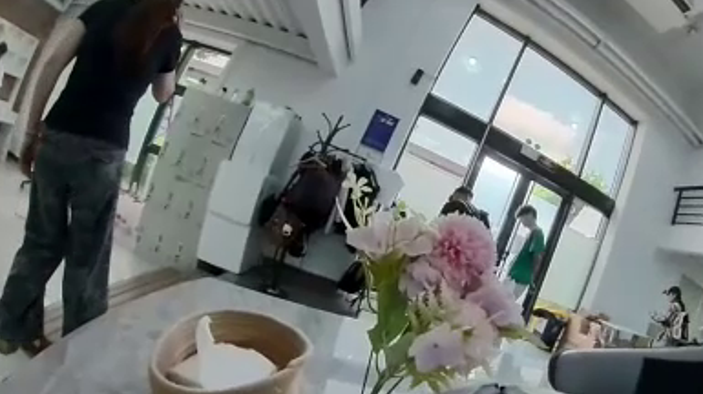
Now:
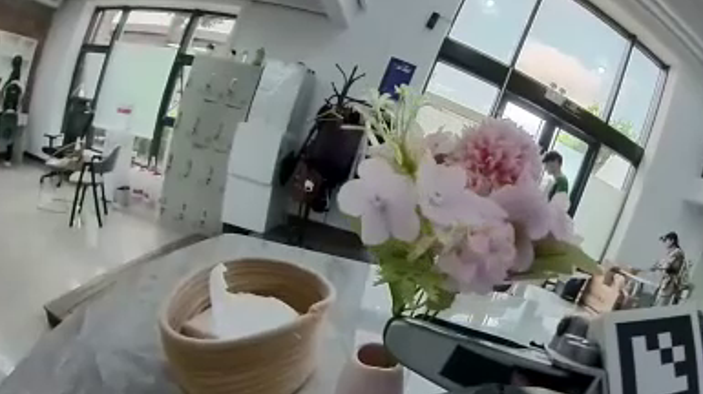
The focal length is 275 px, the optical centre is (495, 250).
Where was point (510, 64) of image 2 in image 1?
[488, 121]
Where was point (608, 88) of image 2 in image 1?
[581, 143]
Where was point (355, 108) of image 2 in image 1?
[338, 156]
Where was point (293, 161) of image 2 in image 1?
[273, 204]
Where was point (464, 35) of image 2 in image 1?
[447, 92]
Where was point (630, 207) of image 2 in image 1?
[604, 255]
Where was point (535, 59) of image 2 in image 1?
[513, 116]
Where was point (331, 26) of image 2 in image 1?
[320, 74]
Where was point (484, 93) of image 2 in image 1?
[463, 147]
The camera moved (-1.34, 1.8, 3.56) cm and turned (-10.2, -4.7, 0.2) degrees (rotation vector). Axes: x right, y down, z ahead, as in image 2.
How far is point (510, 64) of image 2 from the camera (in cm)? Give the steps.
In image 1: (488, 121)
Lens distortion: too large to triangulate
Depth ≈ 325.0 cm
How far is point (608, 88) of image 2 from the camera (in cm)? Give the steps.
In image 1: (581, 143)
Lens distortion: too large to triangulate
Depth ≈ 375.5 cm
